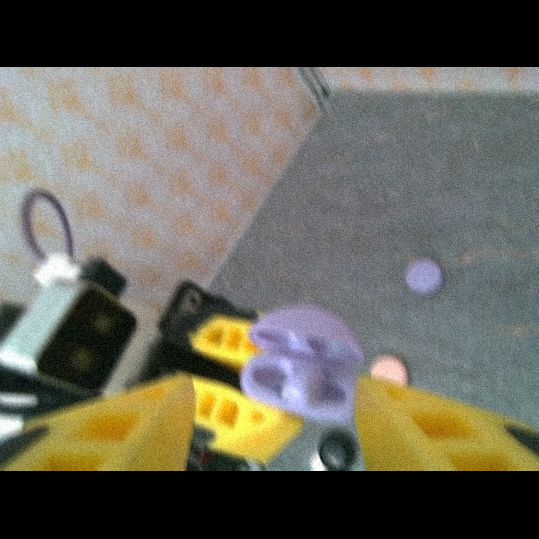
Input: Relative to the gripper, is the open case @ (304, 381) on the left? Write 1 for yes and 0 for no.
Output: 0
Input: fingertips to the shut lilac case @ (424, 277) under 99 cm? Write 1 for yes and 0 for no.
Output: 1
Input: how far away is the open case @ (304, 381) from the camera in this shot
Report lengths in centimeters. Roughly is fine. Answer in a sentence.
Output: The distance from the camera to the open case @ (304, 381) is 13 cm.
